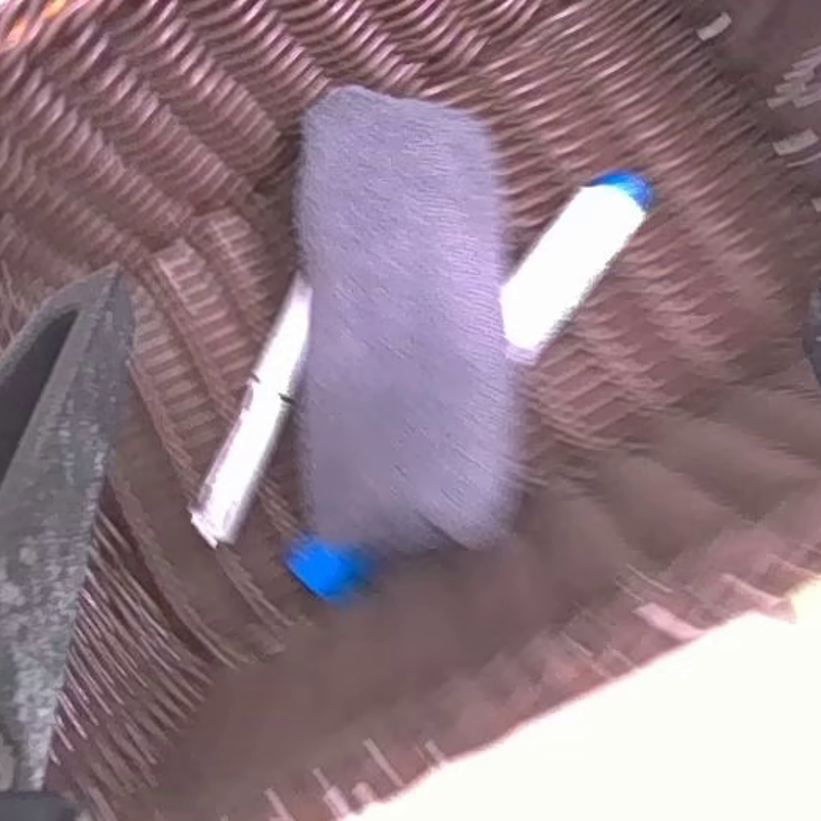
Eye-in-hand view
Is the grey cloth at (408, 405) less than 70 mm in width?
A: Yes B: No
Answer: A
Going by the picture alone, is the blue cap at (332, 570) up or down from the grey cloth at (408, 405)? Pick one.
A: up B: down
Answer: B
